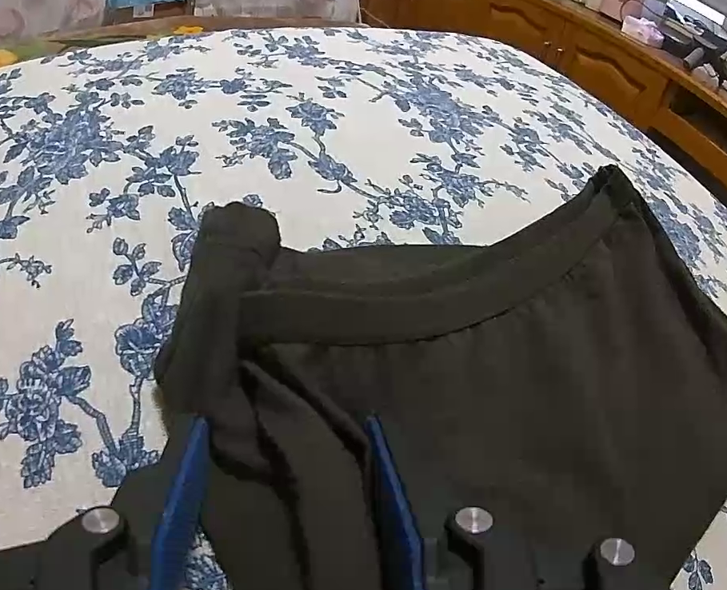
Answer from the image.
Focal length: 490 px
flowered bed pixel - 133,155
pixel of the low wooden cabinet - 573,35
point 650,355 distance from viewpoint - 15.7 centimeters
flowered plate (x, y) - not in view
